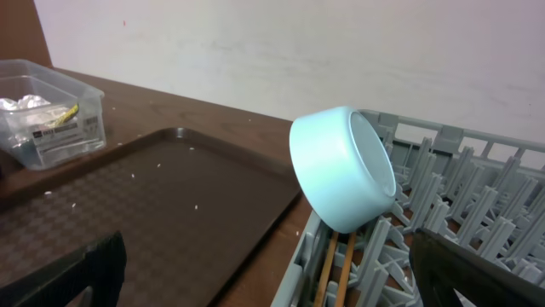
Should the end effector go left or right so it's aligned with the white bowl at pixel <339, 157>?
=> right
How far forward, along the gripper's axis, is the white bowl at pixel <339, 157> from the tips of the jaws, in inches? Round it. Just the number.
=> 5
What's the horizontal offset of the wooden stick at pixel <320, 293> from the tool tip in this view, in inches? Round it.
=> 2 to the right
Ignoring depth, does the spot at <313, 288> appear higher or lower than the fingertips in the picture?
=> lower
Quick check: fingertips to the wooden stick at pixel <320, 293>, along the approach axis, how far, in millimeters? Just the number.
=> 101
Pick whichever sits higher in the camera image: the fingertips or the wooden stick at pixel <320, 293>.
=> the fingertips
